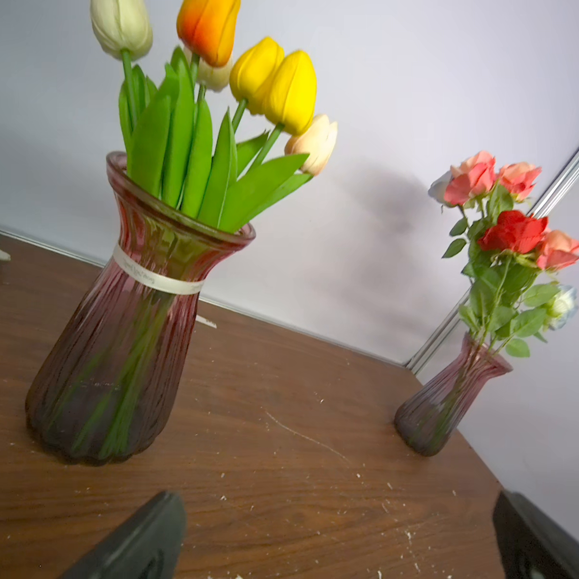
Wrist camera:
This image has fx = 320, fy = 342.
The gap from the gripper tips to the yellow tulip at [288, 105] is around 21 cm.
